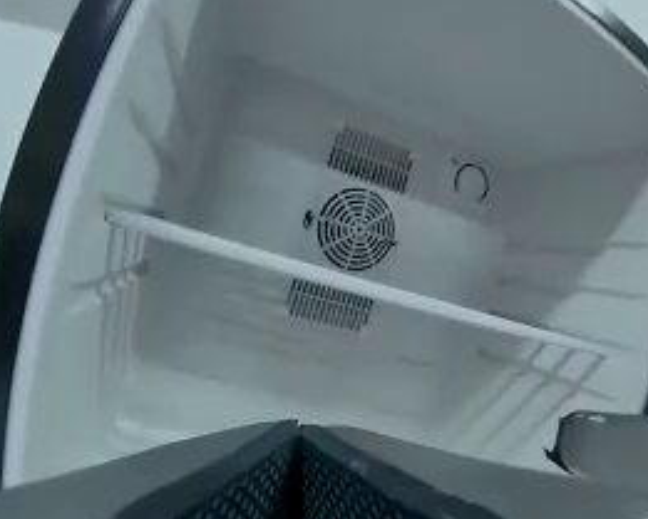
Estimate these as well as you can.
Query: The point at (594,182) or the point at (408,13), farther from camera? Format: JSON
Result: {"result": "point at (594,182)"}
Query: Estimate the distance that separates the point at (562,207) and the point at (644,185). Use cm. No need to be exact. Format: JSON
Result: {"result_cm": 9}
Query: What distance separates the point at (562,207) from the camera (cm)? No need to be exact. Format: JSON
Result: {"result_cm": 34}
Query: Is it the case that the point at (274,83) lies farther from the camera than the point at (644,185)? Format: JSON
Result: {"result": true}
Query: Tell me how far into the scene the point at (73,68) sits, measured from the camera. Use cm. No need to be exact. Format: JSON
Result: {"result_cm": 11}
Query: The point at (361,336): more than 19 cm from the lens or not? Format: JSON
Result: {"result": true}
